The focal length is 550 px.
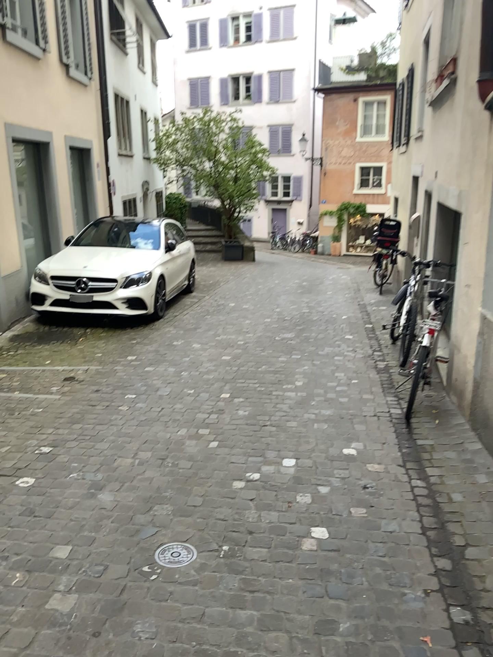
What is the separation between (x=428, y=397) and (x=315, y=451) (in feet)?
4.31

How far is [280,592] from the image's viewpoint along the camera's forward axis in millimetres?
2230

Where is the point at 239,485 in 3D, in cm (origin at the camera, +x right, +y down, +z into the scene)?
(-4, 93, 311)

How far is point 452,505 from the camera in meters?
2.85

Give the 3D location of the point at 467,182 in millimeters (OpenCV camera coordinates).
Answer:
(1584, -993, 3896)

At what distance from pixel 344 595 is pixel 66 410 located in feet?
8.98

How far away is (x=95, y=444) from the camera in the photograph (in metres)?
3.63

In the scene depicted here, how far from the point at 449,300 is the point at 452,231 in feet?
1.79

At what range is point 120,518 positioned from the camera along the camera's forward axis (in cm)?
275

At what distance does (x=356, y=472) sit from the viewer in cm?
325

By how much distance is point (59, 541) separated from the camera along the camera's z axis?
101 inches

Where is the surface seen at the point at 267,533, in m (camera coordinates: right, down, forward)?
(0.10, 1.03, 2.64)

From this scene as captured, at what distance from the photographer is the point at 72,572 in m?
2.33

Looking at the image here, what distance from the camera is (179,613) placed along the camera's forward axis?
82.8 inches

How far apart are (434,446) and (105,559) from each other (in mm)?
2173

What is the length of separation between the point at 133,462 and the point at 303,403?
1582mm

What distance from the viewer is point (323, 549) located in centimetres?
252

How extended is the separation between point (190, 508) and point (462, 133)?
315 cm
